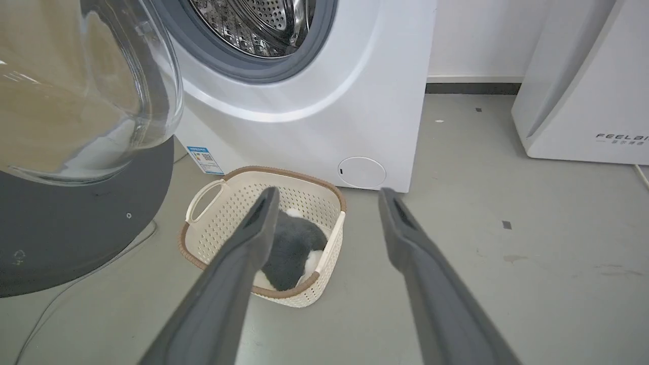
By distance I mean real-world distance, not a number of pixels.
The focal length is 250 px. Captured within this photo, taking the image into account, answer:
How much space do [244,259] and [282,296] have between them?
0.34m

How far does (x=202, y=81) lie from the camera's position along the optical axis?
1.738 ft

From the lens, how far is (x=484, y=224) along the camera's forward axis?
1.820ft

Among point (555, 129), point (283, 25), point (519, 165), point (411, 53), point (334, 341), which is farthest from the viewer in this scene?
point (283, 25)

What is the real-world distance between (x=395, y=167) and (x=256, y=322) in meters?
0.43

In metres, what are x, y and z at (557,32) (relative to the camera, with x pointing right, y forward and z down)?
(0.510, 0.513, -0.320)

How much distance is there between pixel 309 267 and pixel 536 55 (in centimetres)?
74.7

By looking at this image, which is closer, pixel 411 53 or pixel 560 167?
pixel 411 53

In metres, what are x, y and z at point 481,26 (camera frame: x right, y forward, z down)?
(0.469, 0.721, -0.455)

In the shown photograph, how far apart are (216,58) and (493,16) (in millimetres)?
767

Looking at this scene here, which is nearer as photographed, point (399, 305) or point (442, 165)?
point (399, 305)

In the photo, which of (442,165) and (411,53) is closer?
(411,53)

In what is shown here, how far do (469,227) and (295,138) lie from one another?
441 mm

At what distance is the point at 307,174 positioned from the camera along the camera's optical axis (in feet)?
2.10

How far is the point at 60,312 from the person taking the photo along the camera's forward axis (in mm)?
569

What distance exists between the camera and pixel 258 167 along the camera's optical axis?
566 mm

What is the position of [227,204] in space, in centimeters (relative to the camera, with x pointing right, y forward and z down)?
(-22.1, 57.5, 5.7)

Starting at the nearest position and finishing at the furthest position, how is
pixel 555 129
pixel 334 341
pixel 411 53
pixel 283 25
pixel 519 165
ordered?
pixel 411 53 < pixel 334 341 < pixel 555 129 < pixel 519 165 < pixel 283 25

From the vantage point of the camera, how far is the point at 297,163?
62.4cm

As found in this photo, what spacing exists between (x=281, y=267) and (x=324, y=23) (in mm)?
411

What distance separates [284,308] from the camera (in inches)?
19.67

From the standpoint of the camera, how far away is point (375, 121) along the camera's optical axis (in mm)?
473

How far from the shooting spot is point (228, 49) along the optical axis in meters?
0.53
